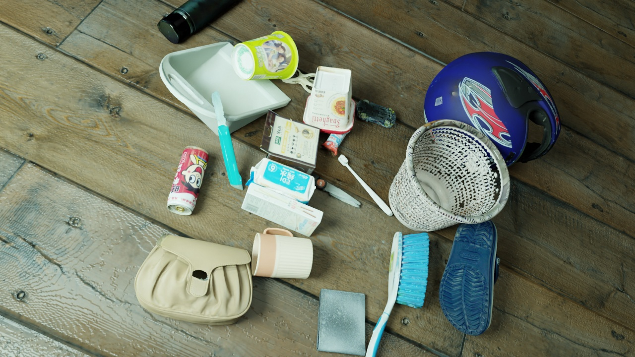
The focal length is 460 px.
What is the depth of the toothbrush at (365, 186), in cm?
103.8
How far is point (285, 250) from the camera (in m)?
0.855
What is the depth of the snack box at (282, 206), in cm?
92.1
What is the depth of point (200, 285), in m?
0.767
